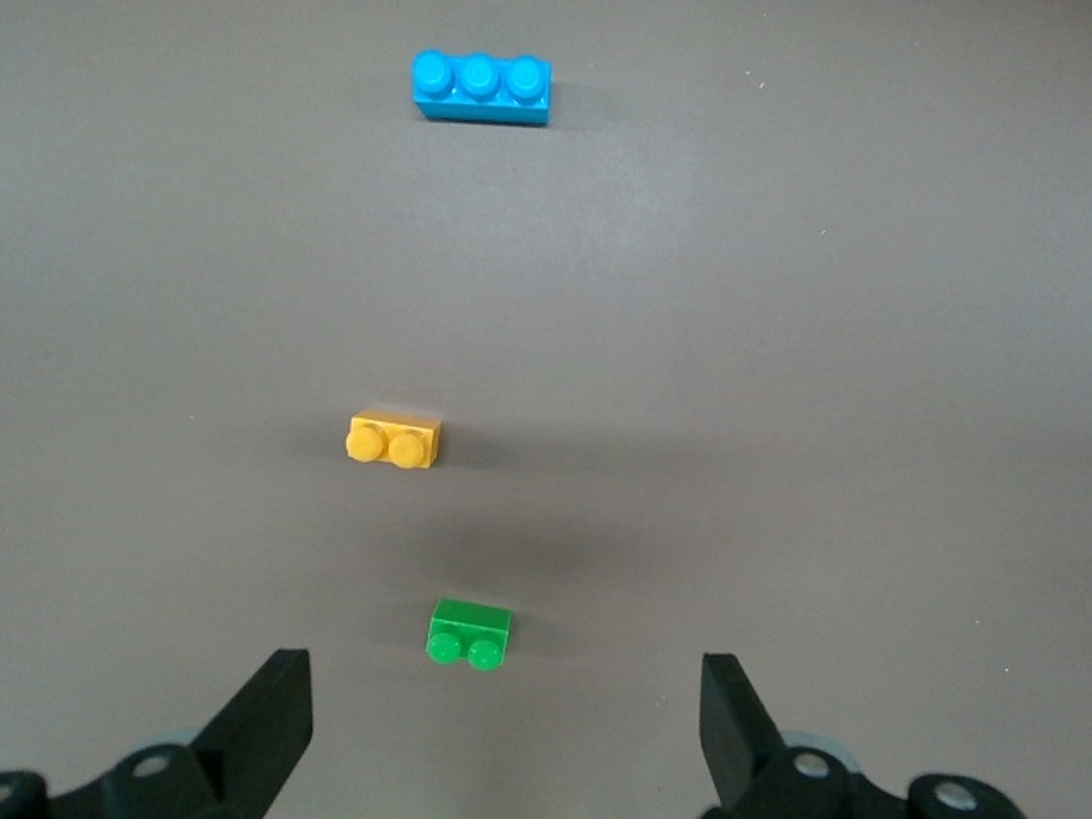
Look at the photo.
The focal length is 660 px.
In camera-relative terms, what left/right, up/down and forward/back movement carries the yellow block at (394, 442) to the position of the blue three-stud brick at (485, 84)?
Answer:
71 mm right, 241 mm up, 46 mm back
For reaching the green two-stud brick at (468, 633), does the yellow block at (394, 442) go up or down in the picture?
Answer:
down
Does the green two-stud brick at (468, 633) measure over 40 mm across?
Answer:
yep
